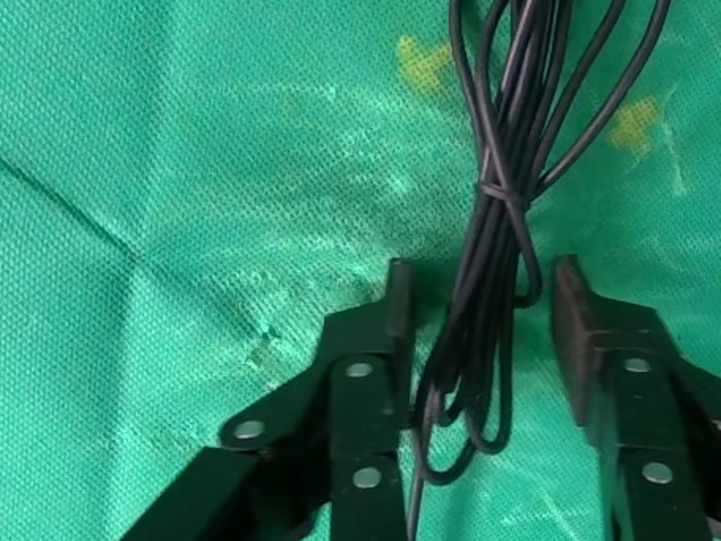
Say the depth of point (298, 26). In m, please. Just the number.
0.165
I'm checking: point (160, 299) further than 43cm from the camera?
no
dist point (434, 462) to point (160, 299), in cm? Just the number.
8.3
